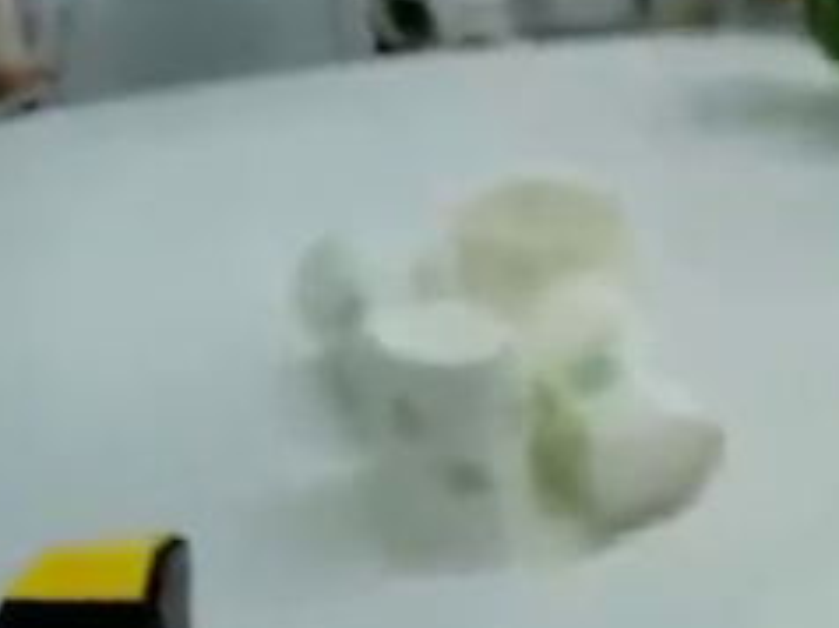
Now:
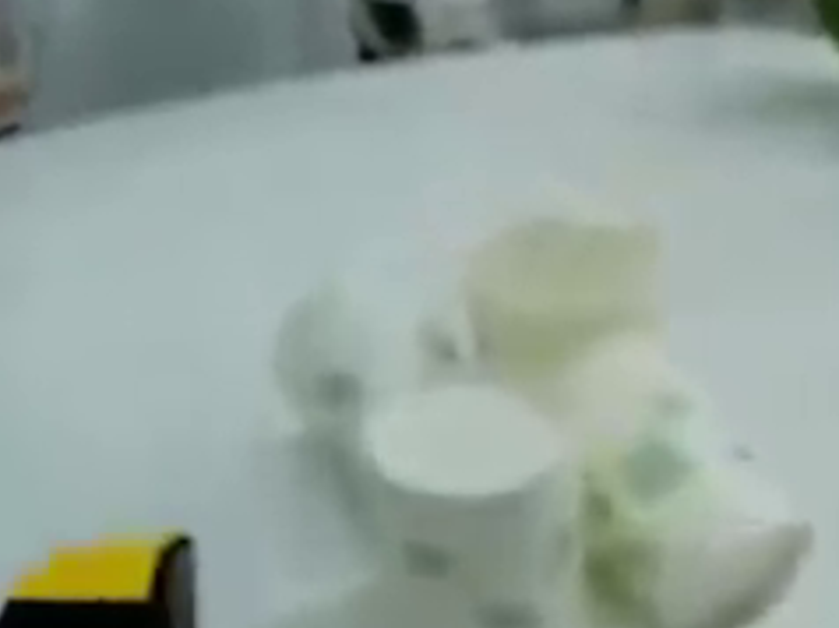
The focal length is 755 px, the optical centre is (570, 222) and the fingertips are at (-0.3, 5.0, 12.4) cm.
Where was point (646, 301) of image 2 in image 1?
[632, 278]
